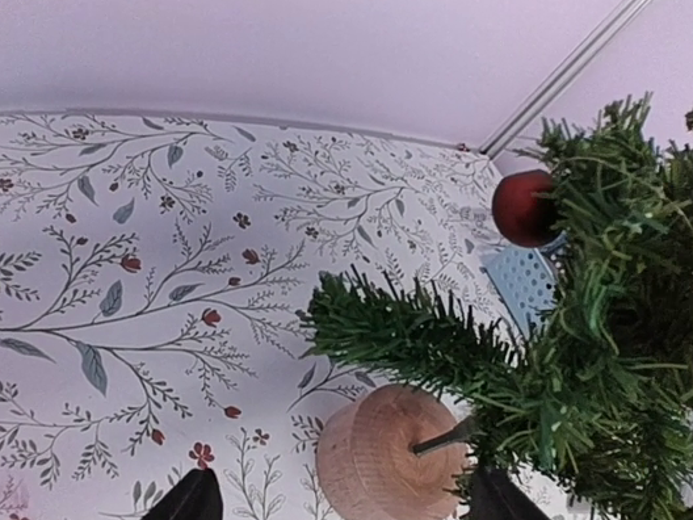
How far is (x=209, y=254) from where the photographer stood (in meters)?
0.359

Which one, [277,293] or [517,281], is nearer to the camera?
[277,293]

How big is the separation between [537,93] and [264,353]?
748 millimetres

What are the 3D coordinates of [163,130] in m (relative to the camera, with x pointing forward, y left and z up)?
(0.408, 0.182, 0.129)

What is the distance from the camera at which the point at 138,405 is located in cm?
25.8

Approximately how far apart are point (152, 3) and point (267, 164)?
0.205 metres

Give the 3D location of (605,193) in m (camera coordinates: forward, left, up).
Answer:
(0.132, -0.087, 0.022)

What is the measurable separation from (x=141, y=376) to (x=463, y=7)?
560 mm

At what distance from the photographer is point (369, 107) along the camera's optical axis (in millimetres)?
622

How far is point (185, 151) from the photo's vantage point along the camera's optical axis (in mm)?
409

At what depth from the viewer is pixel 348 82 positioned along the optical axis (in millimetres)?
552

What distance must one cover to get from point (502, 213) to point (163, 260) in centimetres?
24.8

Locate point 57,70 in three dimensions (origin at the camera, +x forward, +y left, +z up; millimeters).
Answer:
(332, 269, 178)

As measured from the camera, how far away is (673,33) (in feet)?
1.933

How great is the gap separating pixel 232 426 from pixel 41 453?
131mm

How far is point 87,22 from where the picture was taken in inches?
12.33

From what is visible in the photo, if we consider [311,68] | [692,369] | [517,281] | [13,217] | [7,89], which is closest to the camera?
[692,369]

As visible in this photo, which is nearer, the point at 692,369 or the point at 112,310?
the point at 692,369

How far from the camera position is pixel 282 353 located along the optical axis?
34.3cm

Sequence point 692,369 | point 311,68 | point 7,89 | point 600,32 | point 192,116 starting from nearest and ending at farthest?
1. point 692,369
2. point 7,89
3. point 192,116
4. point 311,68
5. point 600,32

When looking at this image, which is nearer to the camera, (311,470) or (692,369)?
(692,369)

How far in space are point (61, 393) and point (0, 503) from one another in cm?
8.1

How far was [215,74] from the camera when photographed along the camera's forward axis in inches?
17.46
